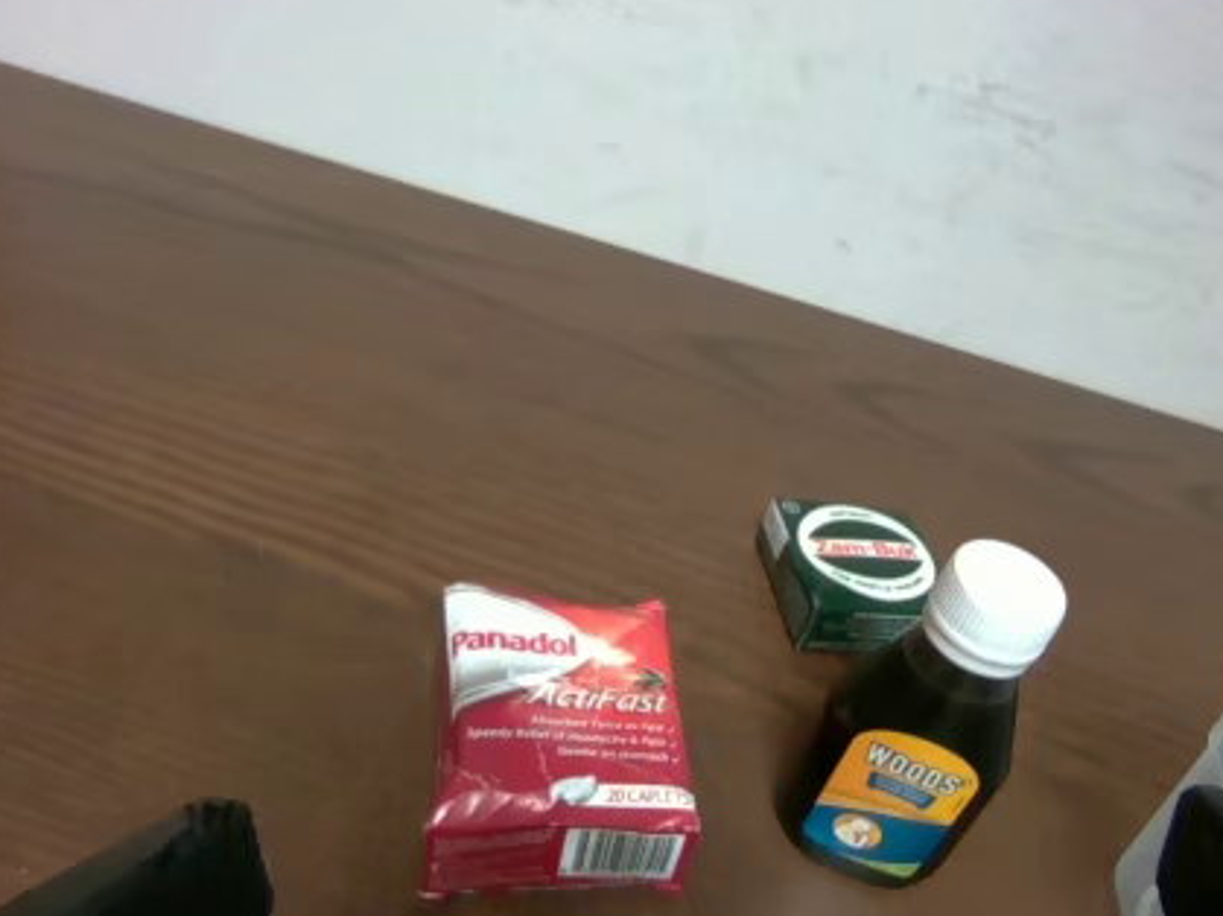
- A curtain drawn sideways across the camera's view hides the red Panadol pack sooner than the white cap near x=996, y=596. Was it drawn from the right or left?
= left
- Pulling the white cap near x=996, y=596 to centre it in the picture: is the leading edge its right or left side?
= left
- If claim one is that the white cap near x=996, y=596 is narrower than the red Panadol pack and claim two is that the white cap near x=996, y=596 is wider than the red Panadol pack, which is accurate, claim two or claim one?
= claim one
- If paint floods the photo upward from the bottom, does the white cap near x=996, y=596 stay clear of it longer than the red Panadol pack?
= yes
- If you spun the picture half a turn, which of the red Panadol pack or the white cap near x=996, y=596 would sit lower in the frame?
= the white cap
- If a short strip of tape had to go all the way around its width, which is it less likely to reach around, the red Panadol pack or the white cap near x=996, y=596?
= the red Panadol pack
